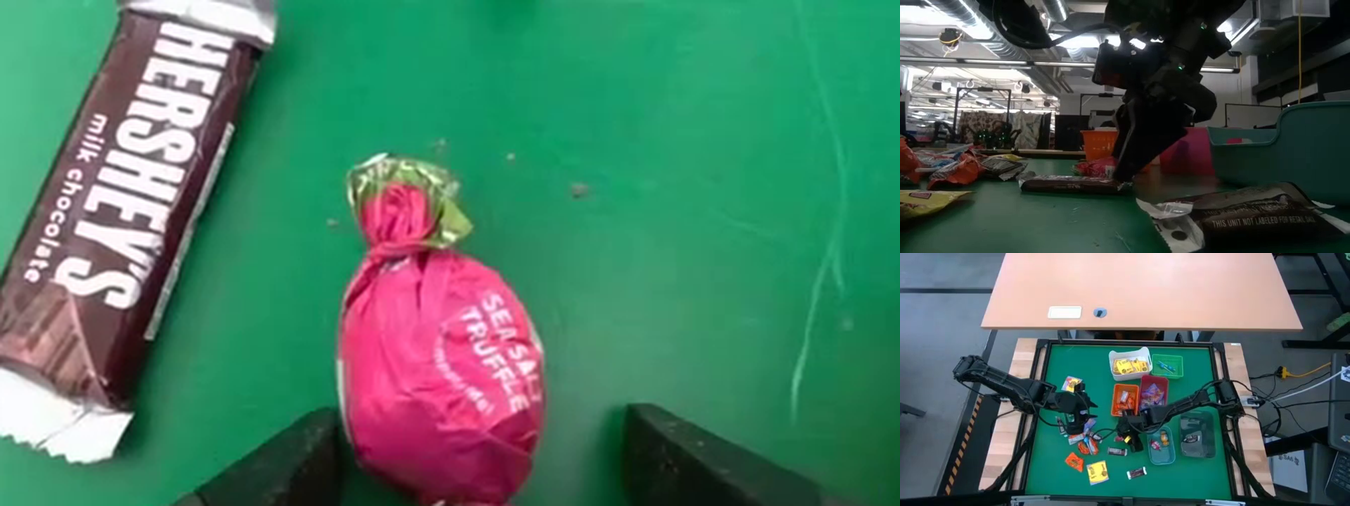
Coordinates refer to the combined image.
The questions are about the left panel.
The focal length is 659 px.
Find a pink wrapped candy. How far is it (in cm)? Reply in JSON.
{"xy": [440, 401], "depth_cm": 8.4}
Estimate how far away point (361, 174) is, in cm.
10.1
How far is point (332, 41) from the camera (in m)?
0.120
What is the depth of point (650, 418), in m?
0.099
